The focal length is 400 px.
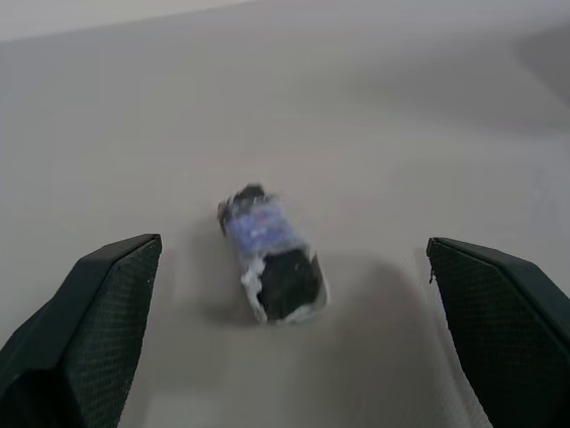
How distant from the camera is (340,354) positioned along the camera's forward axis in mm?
94

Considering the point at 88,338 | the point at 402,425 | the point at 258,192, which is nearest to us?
the point at 88,338

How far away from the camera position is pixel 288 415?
0.279ft

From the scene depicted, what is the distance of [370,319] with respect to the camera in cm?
10.0

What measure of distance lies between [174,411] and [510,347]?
0.07 m

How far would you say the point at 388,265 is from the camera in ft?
0.36

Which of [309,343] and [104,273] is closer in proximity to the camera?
[104,273]

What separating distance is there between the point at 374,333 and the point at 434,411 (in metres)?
0.02

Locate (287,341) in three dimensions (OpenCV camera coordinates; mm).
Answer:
(1, 32, 98)

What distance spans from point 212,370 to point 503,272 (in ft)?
0.22

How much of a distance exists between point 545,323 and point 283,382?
5.4 centimetres

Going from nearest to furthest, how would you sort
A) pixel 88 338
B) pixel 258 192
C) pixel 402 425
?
1. pixel 88 338
2. pixel 402 425
3. pixel 258 192

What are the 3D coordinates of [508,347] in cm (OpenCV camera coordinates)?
(3.9, 2.3, 6.9)

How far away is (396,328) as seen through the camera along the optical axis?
3.86 inches

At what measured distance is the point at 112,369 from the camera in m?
0.07

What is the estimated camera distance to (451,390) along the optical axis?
3.43 inches

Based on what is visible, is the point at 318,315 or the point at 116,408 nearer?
the point at 116,408

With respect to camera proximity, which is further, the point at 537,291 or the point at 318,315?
the point at 318,315

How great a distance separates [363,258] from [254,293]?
38 millimetres

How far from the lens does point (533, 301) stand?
0.07m

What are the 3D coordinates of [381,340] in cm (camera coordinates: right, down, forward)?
(2.3, 3.1, 9.6)

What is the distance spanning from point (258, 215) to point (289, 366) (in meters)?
0.04

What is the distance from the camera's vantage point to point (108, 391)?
0.219ft
